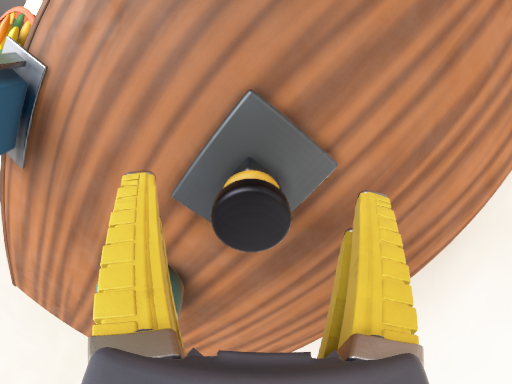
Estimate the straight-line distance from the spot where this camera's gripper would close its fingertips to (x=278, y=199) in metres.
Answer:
0.016

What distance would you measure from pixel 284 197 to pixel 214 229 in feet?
0.160

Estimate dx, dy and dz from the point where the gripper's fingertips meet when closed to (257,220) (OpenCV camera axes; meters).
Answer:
(0.001, 0.006, -0.001)

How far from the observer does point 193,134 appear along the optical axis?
7.61 inches

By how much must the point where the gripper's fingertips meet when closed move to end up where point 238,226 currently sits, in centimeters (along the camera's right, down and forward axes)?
(-1.1, 1.0, 0.1)

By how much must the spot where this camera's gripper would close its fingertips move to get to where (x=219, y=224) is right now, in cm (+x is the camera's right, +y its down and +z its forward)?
(-2.3, 0.9, 0.0)

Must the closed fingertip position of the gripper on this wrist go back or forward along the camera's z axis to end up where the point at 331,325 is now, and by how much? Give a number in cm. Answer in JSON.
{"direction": "back", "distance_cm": 5.8}

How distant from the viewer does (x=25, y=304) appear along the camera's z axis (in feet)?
2.921

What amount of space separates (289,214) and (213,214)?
0.154 feet

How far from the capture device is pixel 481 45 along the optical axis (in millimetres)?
138

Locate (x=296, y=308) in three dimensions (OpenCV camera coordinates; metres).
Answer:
(0.058, 0.167, 0.309)

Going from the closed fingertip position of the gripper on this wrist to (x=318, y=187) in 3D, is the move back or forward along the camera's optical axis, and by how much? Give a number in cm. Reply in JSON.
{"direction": "forward", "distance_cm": 7.2}

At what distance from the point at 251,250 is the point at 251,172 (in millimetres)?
53

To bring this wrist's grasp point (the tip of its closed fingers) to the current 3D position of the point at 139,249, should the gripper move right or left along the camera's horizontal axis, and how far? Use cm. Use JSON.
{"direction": "left", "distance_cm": 4.2}

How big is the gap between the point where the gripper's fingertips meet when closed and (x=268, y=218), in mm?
9

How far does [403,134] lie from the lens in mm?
192

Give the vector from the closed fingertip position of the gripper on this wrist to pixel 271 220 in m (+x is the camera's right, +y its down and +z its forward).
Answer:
(0.009, 0.006, -0.001)

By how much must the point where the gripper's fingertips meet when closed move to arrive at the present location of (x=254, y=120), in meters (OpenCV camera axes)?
(-0.002, -0.066, 0.031)

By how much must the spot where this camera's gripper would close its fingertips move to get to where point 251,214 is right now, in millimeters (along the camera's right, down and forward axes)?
(-3, 2, -3)

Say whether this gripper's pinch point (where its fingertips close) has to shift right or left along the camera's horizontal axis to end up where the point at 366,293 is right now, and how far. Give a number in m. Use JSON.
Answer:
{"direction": "right", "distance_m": 0.037}
